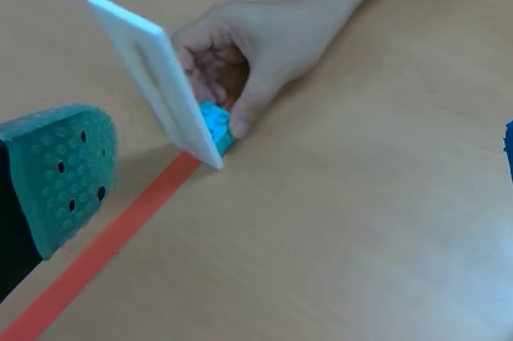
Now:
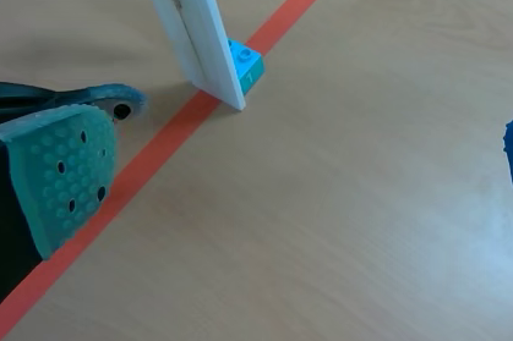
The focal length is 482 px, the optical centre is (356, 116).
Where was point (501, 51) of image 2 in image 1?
[461, 115]
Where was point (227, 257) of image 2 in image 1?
[202, 314]
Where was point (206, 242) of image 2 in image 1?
[183, 300]
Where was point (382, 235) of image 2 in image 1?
[350, 290]
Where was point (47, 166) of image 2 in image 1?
on the gripper
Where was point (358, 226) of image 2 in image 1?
[327, 282]
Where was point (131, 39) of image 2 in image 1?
[119, 108]
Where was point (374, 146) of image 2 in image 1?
[343, 205]
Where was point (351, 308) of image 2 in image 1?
out of view
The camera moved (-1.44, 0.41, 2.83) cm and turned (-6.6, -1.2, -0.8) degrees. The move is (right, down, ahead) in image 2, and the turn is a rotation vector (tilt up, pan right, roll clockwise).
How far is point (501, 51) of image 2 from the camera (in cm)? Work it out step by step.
In image 1: (461, 115)
Lens distortion: small
With the camera's turn undone = (461, 115) rotated by (6.6, 1.2, 0.8) degrees = (473, 61)
Disparity in x = 473 − 501 = -28 px
Pixels from centre = 473 − 356 = 117 px
Depth = (focal length × move right − pixels from centre × move ahead) ÷ disparity = (482 × (-1.44) − 117 × 2.83) ÷ (-28) = (-694.08 − 331.11) ÷ (-28) = -1025.19 ÷ (-28) = 36.6 cm
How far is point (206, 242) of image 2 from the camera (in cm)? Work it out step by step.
In image 1: (183, 300)
Lens distortion: small
With the camera's turn undone = (183, 300) rotated by (6.6, 1.2, 0.8) degrees = (198, 236)
Disparity in x = 198 − 206 = -8 px, too small to triangulate
Estimated depth ≈ 29.3 cm
